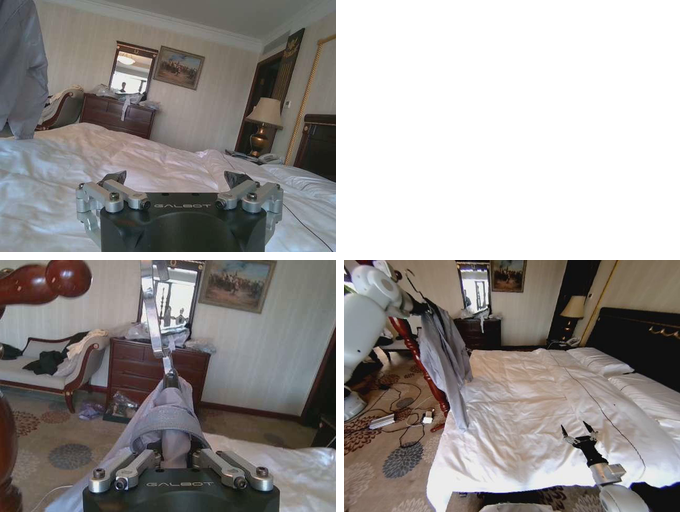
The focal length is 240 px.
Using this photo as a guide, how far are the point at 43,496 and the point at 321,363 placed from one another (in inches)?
141.78

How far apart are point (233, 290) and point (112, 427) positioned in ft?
7.308

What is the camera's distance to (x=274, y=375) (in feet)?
11.395

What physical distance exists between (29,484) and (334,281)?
12.799 ft

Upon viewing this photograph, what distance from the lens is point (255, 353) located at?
3377 mm

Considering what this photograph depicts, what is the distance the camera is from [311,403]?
3458mm

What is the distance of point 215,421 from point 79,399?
184.8 centimetres

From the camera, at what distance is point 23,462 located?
193.5 centimetres

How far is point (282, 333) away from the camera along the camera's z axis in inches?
129.20

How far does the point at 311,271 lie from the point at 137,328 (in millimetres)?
2232

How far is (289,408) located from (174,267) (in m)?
2.549

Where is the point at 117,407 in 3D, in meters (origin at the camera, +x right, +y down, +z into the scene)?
(-0.614, 0.263, 2.926)

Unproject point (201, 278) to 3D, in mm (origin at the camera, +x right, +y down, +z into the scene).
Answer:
(419, -1325, 3051)

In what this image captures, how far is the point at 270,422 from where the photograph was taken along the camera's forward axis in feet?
11.534

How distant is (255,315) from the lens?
10.527ft

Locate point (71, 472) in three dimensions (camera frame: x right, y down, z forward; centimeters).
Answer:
(-78.2, 70.3, 192.5)

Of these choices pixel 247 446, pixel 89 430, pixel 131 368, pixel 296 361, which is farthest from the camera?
pixel 296 361

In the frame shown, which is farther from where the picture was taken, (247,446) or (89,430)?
(89,430)

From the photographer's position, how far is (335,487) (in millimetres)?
1286

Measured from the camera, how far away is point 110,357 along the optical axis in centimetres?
289.8

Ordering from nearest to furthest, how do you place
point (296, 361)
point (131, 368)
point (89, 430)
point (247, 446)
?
1. point (247, 446)
2. point (89, 430)
3. point (131, 368)
4. point (296, 361)

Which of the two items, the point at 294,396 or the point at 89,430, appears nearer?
the point at 89,430
